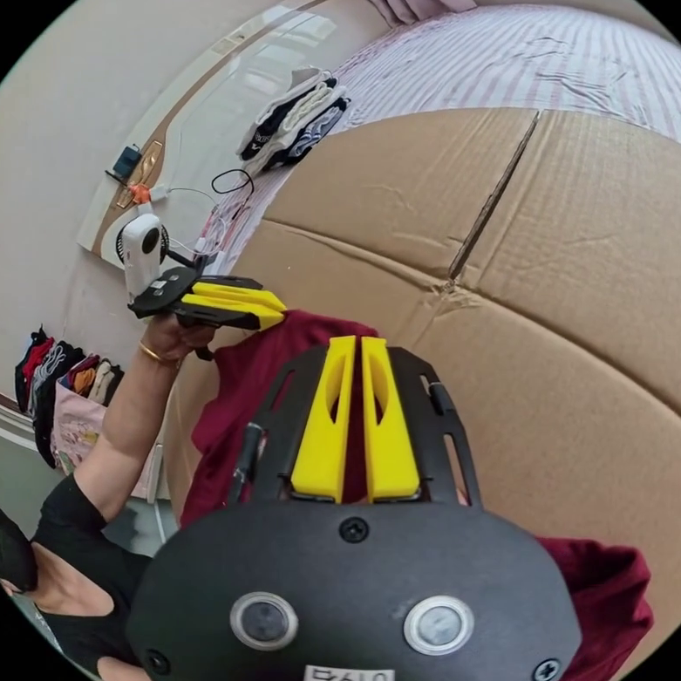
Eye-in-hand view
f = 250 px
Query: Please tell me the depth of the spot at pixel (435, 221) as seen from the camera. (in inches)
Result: 6.8 in
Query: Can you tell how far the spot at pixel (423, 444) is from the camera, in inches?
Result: 2.7 in
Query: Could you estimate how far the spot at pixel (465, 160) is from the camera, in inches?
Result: 6.6 in
